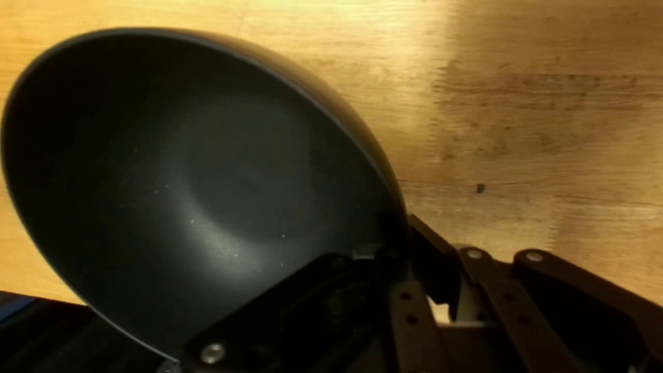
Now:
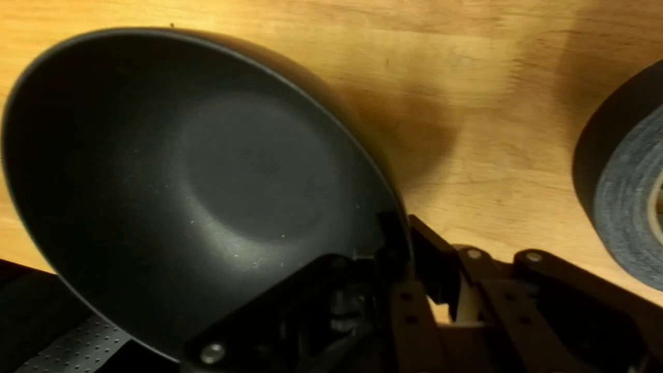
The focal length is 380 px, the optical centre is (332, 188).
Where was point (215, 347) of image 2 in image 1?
on the gripper
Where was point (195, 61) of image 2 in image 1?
moved
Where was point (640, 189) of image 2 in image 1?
out of view
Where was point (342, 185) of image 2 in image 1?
moved
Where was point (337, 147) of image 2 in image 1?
moved
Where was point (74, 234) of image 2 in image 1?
moved
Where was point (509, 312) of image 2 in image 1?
on the gripper
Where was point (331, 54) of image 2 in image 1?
out of view
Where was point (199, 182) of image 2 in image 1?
moved
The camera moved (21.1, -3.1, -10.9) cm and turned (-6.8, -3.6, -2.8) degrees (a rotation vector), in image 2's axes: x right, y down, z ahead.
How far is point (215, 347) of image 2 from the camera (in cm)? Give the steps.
Same point in image 1: it moves with the camera, so can't triangulate
Depth by eye: about 8.6 cm
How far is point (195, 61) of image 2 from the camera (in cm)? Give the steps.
Same point in image 1: it moved, so can't triangulate
Depth by eye: about 15.0 cm
